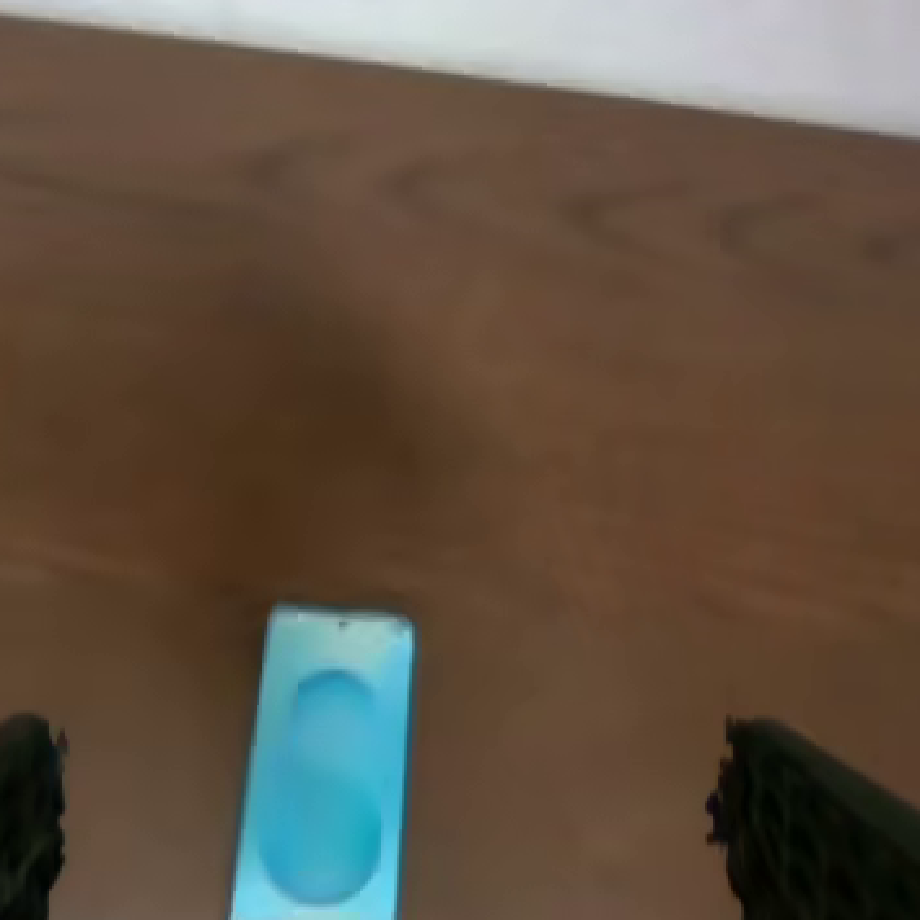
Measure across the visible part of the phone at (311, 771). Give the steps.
Real size ≈ 6.7 cm
Endpoints: (250, 766), (405, 779)
Apparent size = √((405 - 250)² + (779 - 766)²) = 156 px
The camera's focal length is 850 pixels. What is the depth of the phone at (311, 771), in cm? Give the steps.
Depth = focal length · real size / apparent size = 850 · 6.7 / 156 = 36.5 cm
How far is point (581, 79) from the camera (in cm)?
55.0
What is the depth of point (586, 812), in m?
0.378
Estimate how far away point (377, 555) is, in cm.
41.1
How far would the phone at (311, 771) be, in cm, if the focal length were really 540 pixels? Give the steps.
Depth = focal length · real size / apparent size = 540 · 6.7 / 156 = 23.2 cm
